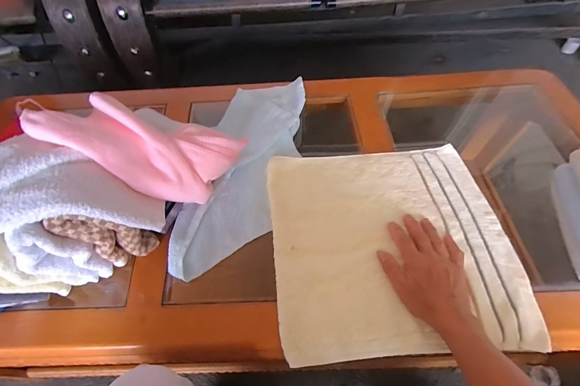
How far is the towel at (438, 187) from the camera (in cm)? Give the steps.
Endpoints: (274, 273), (527, 275)
Physical size: about 38.7 cm
Size in the image = sqrt((527 - 274)^2 + (275 - 273)^2) = 253 px
Focal length: about 290 px
Distance = focal length * physical size / size in the image = 290 * 38.7 / 253 = 44.4 cm
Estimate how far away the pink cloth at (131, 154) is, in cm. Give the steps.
Endpoints: (22, 111), (221, 175)
Physical size: about 29.8 cm
Size in the image = sqrt((221 - 22)^2 + (175 - 111)^2) = 209 px
Distance = focal length * physical size / size in the image = 290 * 29.8 / 209 = 41.3 cm
